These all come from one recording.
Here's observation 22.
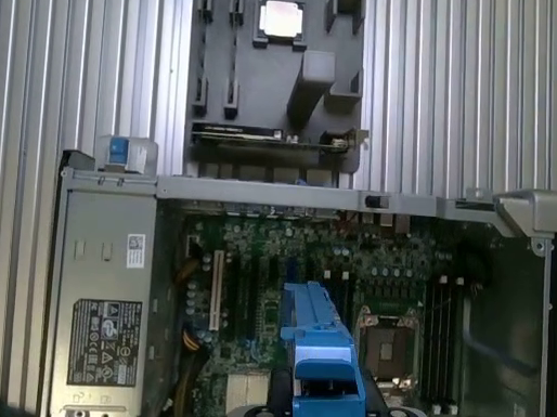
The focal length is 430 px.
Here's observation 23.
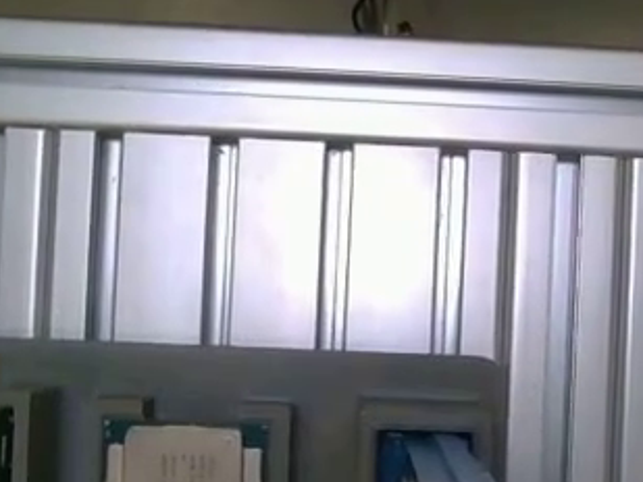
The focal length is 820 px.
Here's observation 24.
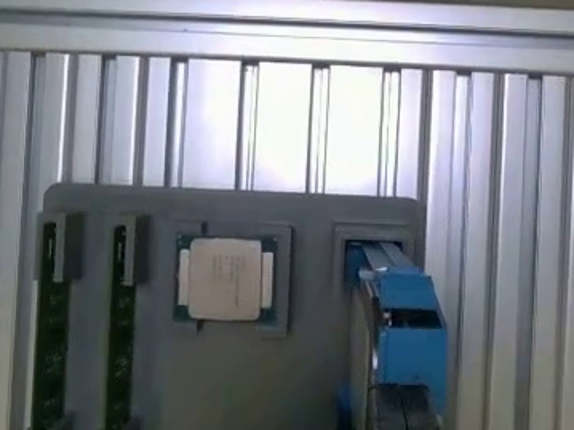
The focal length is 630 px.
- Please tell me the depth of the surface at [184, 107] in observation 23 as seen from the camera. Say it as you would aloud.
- Twelve inches.
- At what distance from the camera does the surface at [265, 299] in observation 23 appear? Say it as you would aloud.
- Eleven inches.
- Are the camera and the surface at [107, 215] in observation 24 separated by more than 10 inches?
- Yep.
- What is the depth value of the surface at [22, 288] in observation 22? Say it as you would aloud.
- Nineteen inches.
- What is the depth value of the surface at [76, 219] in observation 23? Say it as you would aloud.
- Twelve inches.
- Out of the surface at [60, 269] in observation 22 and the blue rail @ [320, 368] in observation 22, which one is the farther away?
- The surface at [60, 269] in observation 22.
